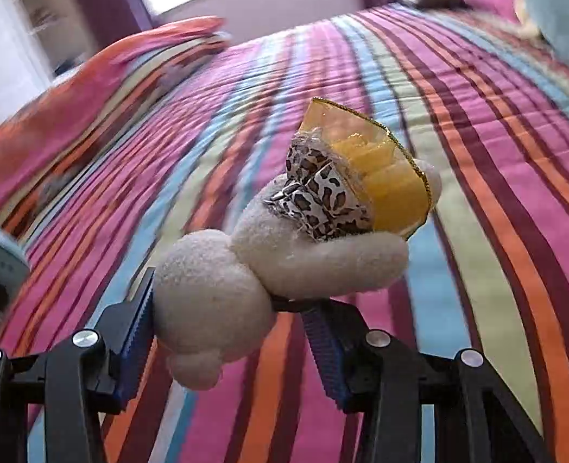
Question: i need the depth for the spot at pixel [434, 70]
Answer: around 43.7 cm

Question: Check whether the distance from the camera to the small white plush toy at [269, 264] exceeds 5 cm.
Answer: yes

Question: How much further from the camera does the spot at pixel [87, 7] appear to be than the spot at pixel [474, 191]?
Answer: around 175.5 cm

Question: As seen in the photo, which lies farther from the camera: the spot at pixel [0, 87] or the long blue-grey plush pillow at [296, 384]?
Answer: no long blue-grey plush pillow in view

